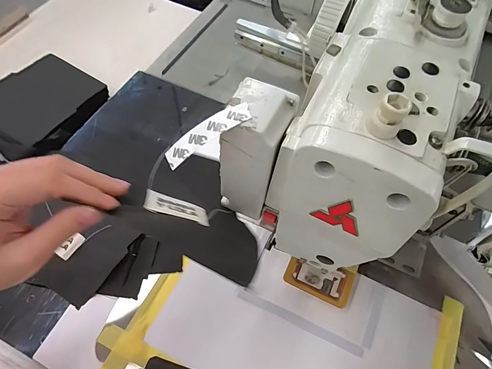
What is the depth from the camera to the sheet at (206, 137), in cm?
22.6
